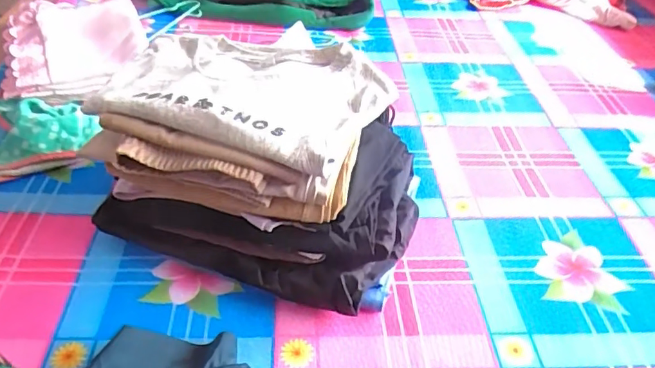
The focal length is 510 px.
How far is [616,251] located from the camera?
70.0cm

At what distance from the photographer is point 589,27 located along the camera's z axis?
1.222 metres

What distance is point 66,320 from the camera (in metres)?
0.585

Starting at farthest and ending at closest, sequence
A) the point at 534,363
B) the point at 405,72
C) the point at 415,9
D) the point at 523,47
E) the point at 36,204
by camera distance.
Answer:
the point at 415,9 > the point at 523,47 > the point at 405,72 > the point at 36,204 > the point at 534,363

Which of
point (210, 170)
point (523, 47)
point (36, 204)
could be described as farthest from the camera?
point (523, 47)

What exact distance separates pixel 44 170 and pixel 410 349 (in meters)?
0.599

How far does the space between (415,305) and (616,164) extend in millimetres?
481

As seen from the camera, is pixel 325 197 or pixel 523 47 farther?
pixel 523 47

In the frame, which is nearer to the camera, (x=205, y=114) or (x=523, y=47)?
(x=205, y=114)

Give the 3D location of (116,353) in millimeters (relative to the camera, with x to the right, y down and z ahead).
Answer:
(-222, 178, 531)

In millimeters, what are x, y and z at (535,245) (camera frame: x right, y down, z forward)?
(288, 85, 702)

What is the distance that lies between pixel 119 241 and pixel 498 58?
0.877 meters

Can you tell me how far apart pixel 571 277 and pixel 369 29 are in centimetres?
73.3

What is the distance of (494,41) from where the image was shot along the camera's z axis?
3.834 ft

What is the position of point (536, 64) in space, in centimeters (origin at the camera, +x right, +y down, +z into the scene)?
(45.9, -26.4, 111.0)

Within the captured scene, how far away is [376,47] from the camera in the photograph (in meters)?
1.121

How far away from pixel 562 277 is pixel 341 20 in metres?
0.793

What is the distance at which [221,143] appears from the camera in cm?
52.2

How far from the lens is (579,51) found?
3.779ft

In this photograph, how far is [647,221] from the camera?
2.467 feet

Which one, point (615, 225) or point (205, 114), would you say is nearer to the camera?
point (205, 114)

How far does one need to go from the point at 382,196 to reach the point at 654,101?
2.348 feet

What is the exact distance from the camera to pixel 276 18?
1.194m
